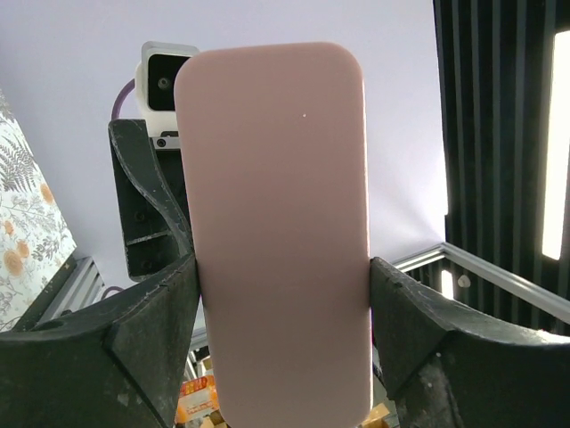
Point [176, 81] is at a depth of 121 millimeters.
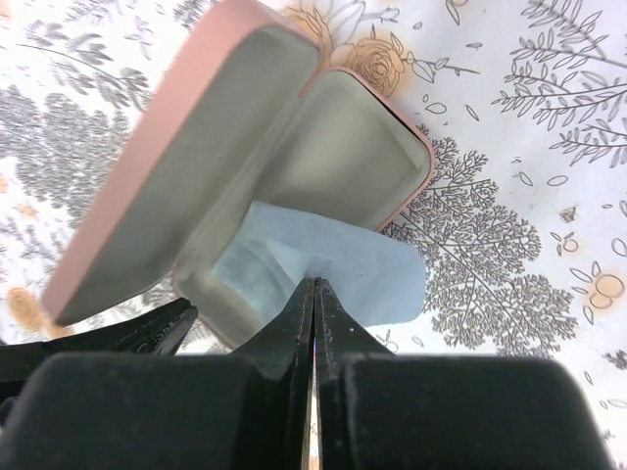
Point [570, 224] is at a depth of 164 millimeters.
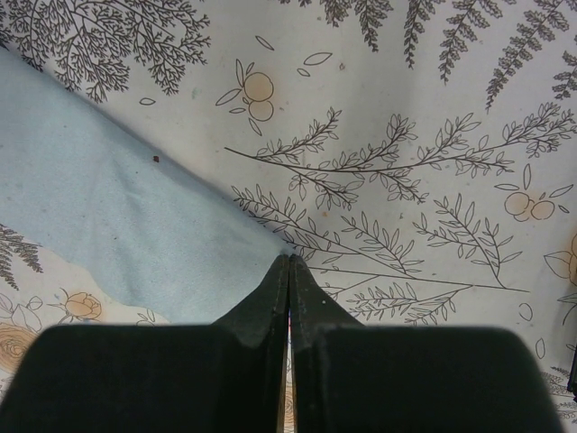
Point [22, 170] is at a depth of 142 millimeters.
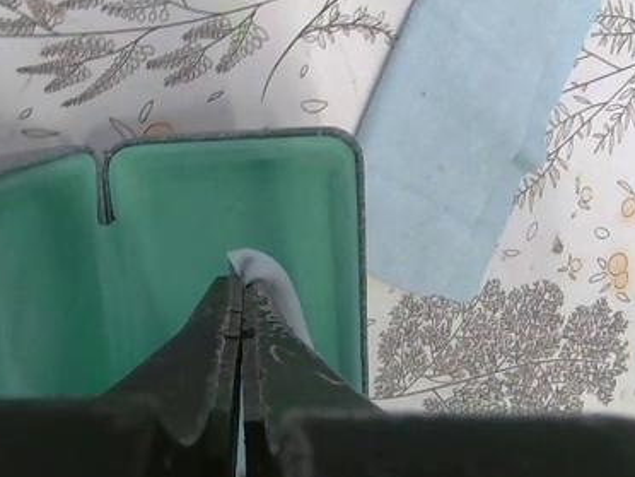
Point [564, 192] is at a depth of 268 millimeters.
